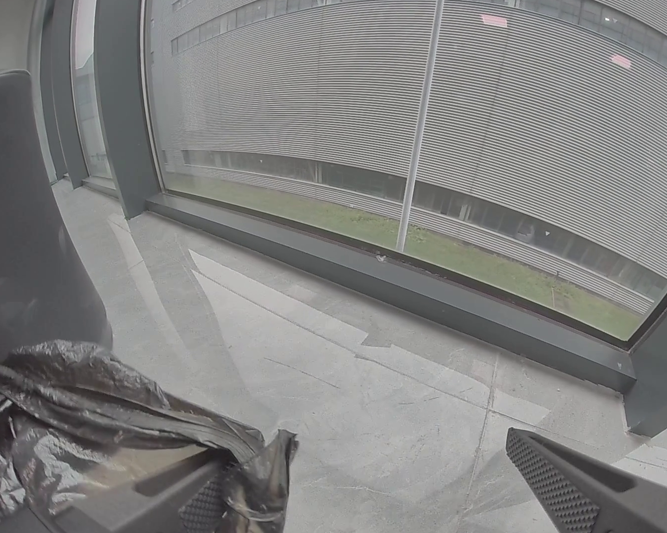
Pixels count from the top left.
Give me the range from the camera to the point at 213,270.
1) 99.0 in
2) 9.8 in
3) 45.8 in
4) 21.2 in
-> 4
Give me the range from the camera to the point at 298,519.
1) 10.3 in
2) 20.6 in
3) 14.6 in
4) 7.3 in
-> 4
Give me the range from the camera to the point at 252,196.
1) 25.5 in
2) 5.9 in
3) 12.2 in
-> 1
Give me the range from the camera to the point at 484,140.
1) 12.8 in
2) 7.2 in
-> 1
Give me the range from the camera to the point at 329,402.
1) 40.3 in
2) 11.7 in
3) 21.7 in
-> 2
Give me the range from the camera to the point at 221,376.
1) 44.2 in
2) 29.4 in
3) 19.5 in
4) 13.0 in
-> 4
